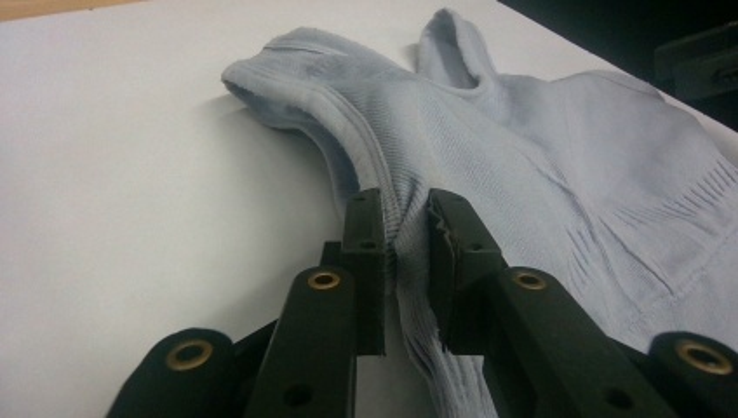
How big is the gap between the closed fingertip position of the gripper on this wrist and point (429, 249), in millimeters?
13

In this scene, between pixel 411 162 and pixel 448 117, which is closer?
pixel 411 162

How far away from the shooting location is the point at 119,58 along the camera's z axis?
0.25m

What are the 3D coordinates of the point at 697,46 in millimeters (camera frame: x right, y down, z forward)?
(229, -114, 262)

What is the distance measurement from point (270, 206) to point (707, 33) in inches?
12.64

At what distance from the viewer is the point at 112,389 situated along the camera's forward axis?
5.41 inches

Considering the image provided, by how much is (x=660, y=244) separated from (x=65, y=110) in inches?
13.47

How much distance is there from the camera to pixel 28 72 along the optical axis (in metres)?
0.23

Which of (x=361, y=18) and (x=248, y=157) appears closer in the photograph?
(x=248, y=157)

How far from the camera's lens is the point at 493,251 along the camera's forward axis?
0.259 ft

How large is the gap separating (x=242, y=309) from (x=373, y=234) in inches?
4.10

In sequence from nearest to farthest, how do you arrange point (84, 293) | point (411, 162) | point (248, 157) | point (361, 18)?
point (411, 162)
point (84, 293)
point (248, 157)
point (361, 18)

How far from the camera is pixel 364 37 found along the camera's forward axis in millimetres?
338

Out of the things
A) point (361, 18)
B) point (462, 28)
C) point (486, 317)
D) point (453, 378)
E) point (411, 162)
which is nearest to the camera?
point (486, 317)

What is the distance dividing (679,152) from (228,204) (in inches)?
10.61

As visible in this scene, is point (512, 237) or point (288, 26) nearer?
point (512, 237)

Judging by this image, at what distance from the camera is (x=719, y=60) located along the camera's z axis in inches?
8.97

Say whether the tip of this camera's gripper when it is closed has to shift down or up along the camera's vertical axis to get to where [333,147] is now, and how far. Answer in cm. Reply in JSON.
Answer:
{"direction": "up", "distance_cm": 3.5}

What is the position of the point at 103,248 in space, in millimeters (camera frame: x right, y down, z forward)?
(-120, 17, 170)

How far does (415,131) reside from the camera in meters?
0.15

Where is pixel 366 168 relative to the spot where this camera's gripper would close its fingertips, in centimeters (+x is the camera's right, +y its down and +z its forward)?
(-1.1, -2.2, 1.8)

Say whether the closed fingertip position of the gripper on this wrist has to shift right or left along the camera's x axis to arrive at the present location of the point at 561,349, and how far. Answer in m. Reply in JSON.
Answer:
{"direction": "right", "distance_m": 0.019}

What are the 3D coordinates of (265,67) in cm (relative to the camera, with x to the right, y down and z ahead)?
(-5.2, -7.2, 19.1)

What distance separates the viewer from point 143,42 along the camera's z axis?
27.0cm

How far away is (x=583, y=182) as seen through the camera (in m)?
0.22

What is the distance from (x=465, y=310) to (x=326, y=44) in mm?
164

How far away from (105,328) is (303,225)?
0.10m
